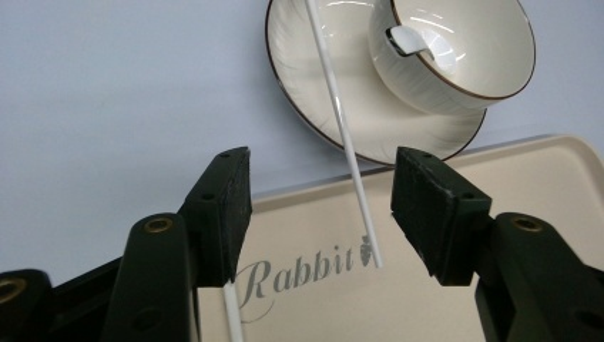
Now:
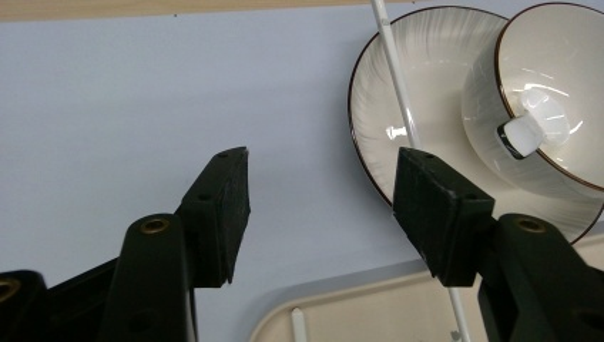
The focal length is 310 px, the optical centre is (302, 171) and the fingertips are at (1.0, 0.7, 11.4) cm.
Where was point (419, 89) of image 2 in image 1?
[330, 26]
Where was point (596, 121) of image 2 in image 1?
[473, 47]
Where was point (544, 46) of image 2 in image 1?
out of view
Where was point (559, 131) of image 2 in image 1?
[450, 63]
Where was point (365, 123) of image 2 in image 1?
[283, 52]
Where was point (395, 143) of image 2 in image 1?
[312, 74]
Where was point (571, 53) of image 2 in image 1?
out of view
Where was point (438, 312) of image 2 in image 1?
[350, 219]
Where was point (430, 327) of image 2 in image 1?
[344, 233]
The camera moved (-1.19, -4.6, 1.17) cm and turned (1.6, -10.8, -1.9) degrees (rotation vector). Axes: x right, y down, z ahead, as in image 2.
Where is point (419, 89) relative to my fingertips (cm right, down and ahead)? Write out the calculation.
In image 1: (330, 26)
Lens distortion: small
Without the rotation = (330, 26) rotated by (-1.6, 10.8, 1.9) degrees = (395, 33)
Parallax in y = 33 - 89 = -56 px
Pixels from centre = 33 - 171 = -138 px
Depth = (focal length * move down - pixels from centre * move ahead) / parallax = (310 * (-4.6) - (-138) * 1.17) / (-56) = (-1426 - (-161.46)) / (-56) = -1264.54 / (-56) = 22.6 cm
Right of the camera = (x - centre x) * depth / focal length = (419 - 302) * 22.6 / 310 = 8.5 cm
Down from the camera = (y - centre y) * depth / focal length = (89 - 171) * 22.6 / 310 = -6.0 cm
From the fingertips = (right, down, depth) - fingertips = (8.5, -6.0, 22.6) - (1.0, 0.7, 11.4) = (7.5, -6.7, 11.2) cm
Would closing now pinch that exact spot? no
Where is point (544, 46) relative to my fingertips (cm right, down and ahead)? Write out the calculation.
In image 1: out of view, so can't triangulate
Depth by eye ~ 19.4 cm
Right of the camera ~ 15.4 cm
Down from the camera ~ -7.9 cm
From the fingertips = (right, down, depth) - fingertips = (15.4, -7.9, 19.4) - (1.0, 0.7, 11.4) = (14.4, -8.6, 8.0) cm
Would closing now pinch that exact spot? no
